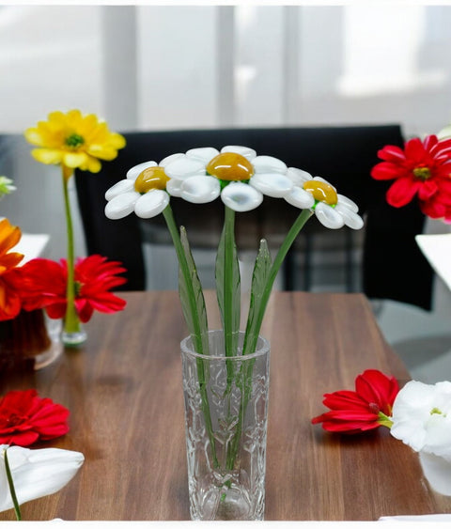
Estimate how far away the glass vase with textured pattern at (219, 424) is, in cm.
71.6
